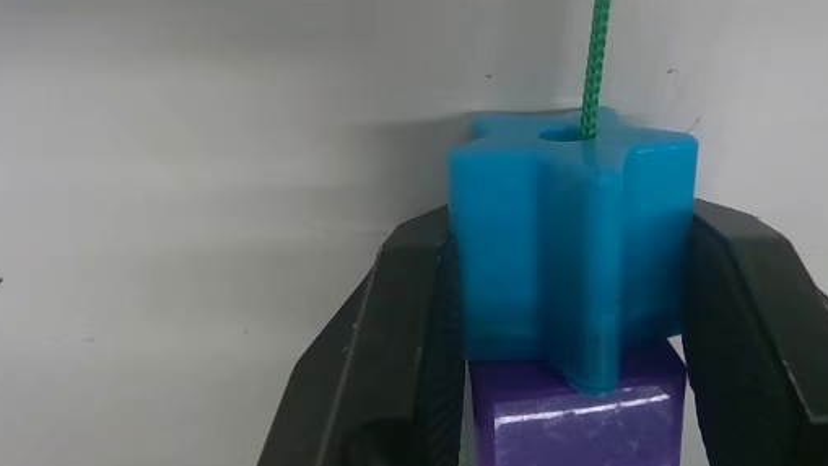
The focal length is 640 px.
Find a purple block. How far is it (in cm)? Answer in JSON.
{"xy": [578, 450], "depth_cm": 8.3}
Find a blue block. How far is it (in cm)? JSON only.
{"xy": [570, 245], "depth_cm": 7.8}
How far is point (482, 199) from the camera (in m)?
0.08
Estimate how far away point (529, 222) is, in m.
0.08
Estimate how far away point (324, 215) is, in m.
0.11
